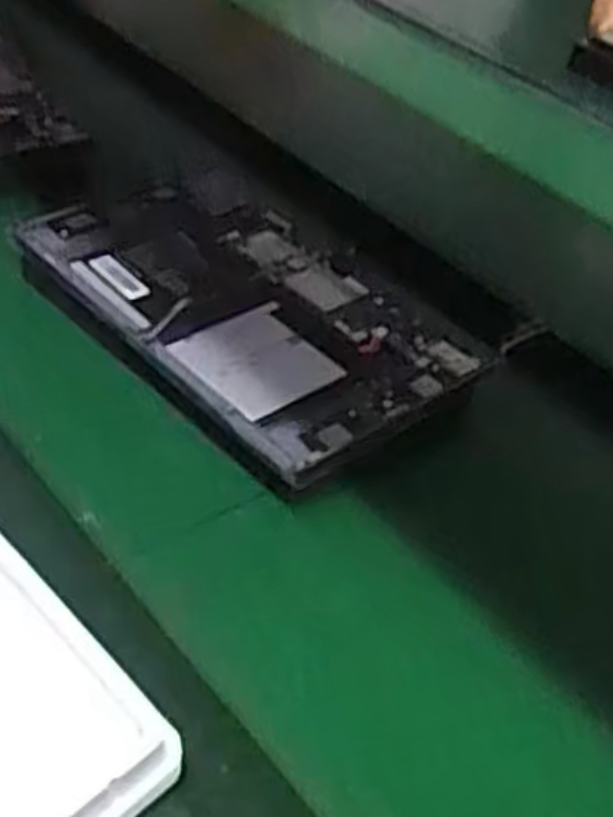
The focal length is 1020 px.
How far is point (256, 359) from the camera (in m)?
0.595
